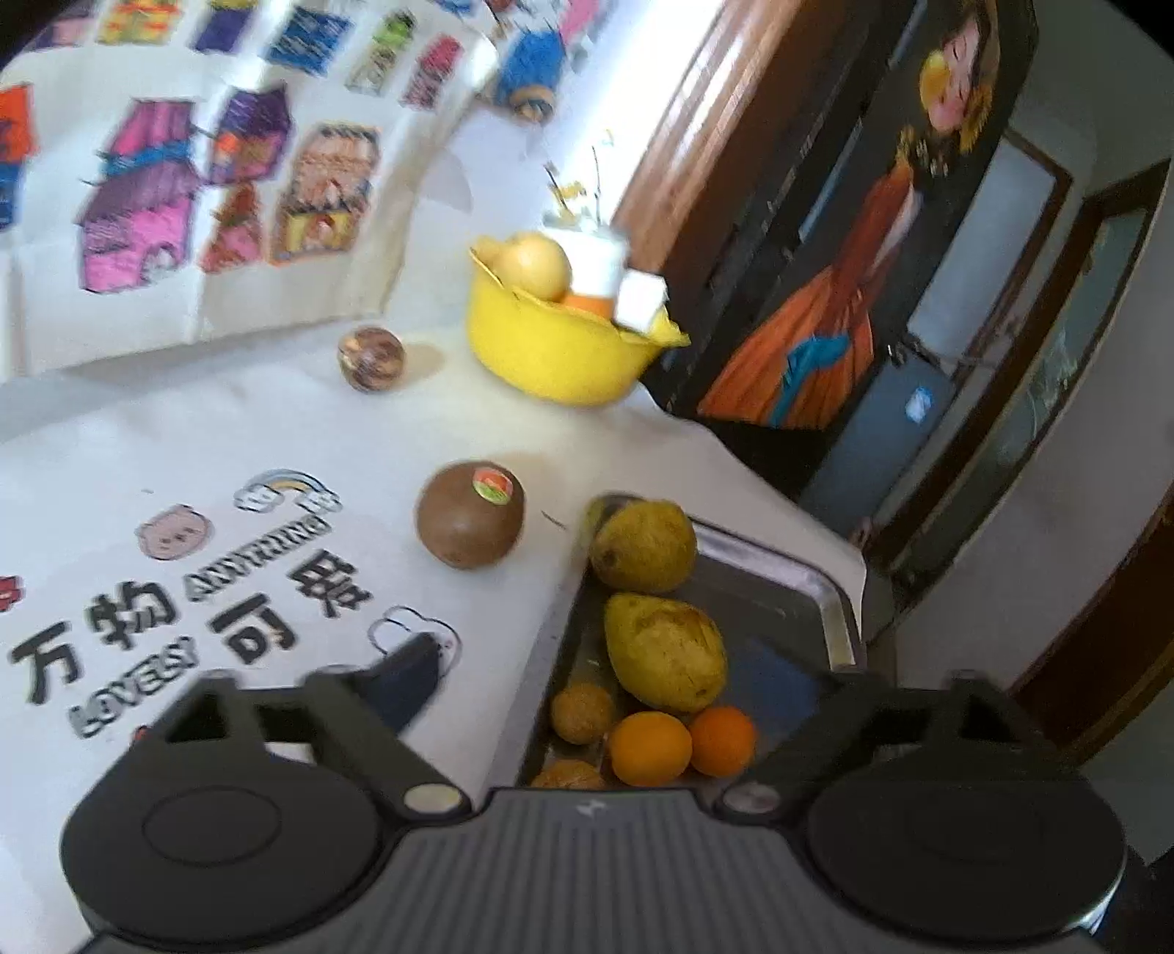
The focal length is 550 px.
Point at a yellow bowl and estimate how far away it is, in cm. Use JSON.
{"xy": [569, 356], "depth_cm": 42.8}
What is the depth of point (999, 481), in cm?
178.4
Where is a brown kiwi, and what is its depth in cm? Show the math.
Pixel: (470, 508)
Endpoints: (415, 515), (523, 515)
Size in the image = 523 - 415 = 108 px
True size: about 5.4 cm
Distance from the camera = focal length * true size / size in the image = 550 * 5.4 / 108 = 27.5 cm
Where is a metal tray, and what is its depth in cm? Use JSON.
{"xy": [784, 621], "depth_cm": 34.8}
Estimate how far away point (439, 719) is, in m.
0.204
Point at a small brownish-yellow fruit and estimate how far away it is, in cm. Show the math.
Pixel: (580, 710)
Endpoints: (550, 714), (614, 714)
Size in the image = 614 - 550 = 64 px
True size: about 2.7 cm
Distance from the camera = focal length * true size / size in the image = 550 * 2.7 / 64 = 23.2 cm
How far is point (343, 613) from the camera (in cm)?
22.3
